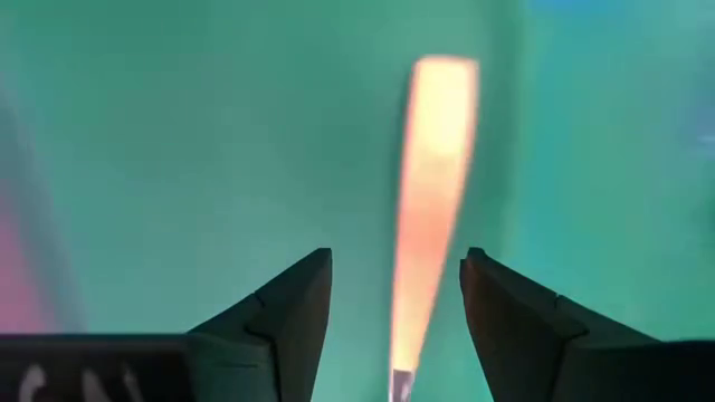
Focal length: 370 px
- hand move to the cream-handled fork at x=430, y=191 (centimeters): 1.3 right, 1.6 up, 2.2 forward
